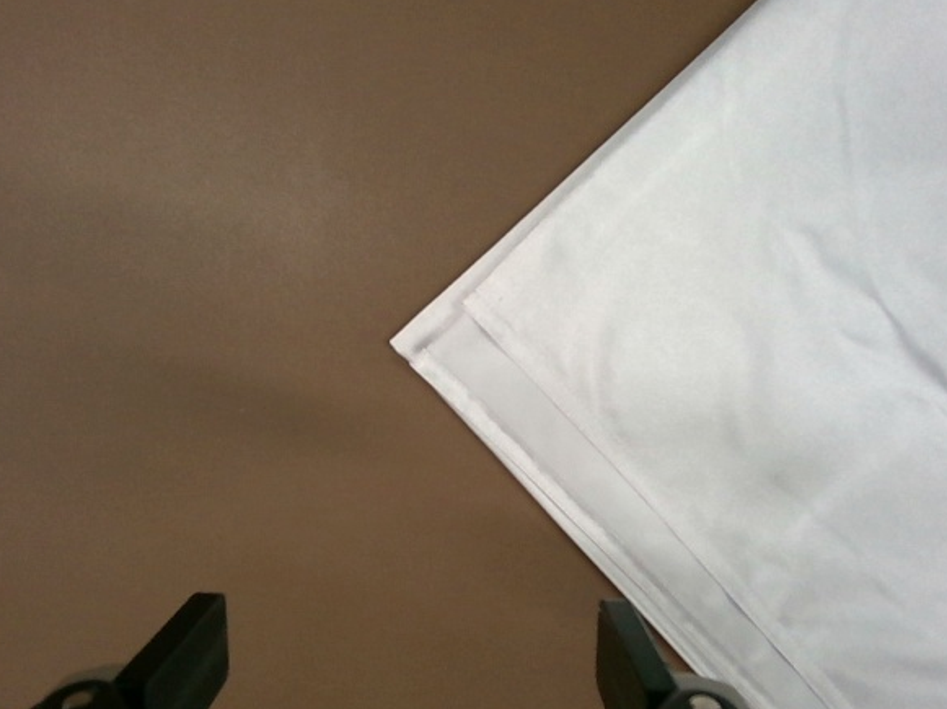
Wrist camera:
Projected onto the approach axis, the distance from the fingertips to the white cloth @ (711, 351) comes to 15.7 centimeters.
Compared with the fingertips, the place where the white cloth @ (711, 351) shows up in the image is higher.
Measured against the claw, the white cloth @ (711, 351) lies right.
